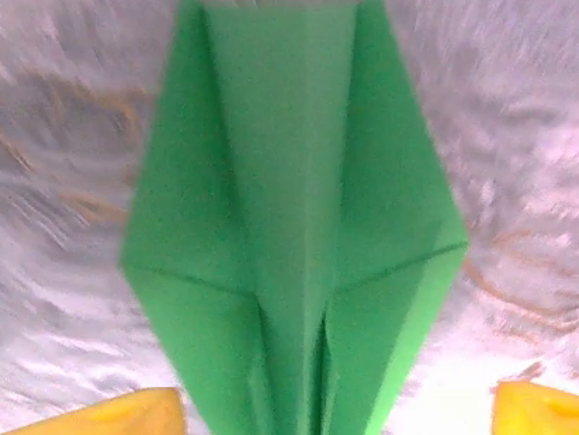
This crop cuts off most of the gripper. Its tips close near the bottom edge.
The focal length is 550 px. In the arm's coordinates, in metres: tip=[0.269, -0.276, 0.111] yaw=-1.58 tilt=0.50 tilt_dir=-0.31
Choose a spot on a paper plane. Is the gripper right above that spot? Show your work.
Paper plane: at (293, 248)
Going straight down, the gripper lands at: (293, 329)
Offset right in the picture ≈ 0.000 m
Offset up in the picture ≈ 0.025 m
Picture right, in the arm's axes = (cos(yaw), sin(yaw)) = (cos(-1.58), sin(-1.58)) = (-0.009, -1.000)
Picture up, in the arm's axes = (-sin(yaw), cos(yaw)) = (1.000, -0.009)
Move = offset right * picture right + offset up * picture up = 0.000 * (-0.009, -1.000) + 0.025 * (1.000, -0.009) = (0.025, 0.000) m
New position = tip + move = (0.269, -0.276) + (0.025, 0.000) = (0.294, -0.276) m
Length of the move = sqrt(0.025^2 + 0.000^2) = 0.025 m
Lined up (within 0.02 m)? 0.025 >= 0.02, so no
